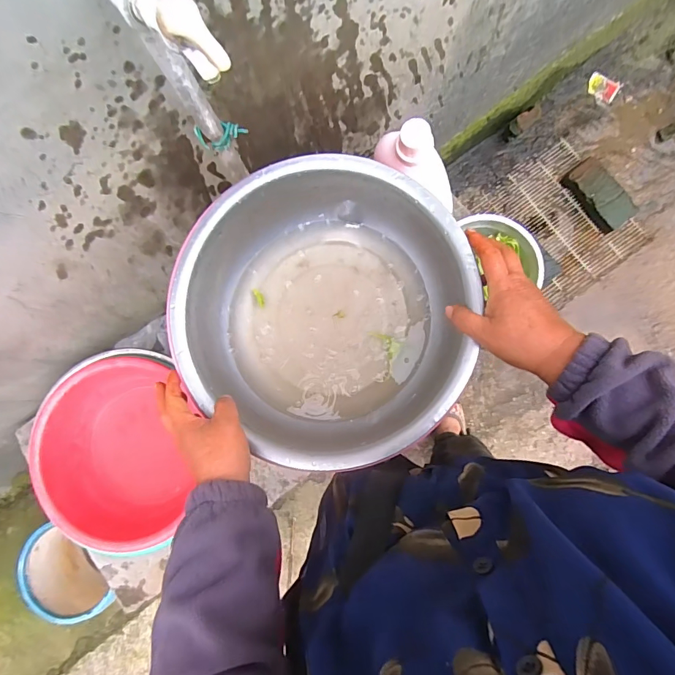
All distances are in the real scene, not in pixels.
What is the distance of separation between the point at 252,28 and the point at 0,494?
174.4cm

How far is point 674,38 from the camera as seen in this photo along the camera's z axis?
139.5 centimetres

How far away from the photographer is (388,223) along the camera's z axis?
0.52 metres

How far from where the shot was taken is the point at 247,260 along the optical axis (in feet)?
1.79

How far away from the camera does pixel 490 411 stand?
4.282ft

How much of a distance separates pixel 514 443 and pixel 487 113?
1.02 metres

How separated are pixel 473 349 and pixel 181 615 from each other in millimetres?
357

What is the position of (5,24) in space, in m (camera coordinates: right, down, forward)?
(-0.261, -0.247, 0.324)

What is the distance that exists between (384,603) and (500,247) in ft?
1.11

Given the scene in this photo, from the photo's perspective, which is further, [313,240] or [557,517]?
[313,240]

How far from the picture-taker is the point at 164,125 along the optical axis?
1.653 ft

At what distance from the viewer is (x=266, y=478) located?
88.8 centimetres

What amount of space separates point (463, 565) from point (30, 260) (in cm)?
62.6

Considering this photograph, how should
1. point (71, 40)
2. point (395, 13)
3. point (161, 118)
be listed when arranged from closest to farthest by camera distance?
1. point (71, 40)
2. point (161, 118)
3. point (395, 13)

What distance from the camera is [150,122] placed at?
1.600ft

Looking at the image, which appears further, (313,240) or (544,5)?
(544,5)

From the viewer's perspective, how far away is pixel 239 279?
54.3 centimetres

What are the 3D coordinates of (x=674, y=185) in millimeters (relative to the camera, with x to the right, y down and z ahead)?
(1116, -504, 1360)

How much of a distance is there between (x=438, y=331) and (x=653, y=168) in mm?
1379

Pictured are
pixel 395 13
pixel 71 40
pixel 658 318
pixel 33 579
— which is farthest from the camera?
pixel 658 318

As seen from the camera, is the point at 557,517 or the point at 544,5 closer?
the point at 557,517

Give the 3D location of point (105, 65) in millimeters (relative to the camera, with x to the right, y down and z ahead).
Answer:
(-225, -264, 399)

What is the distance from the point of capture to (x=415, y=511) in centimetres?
34.6
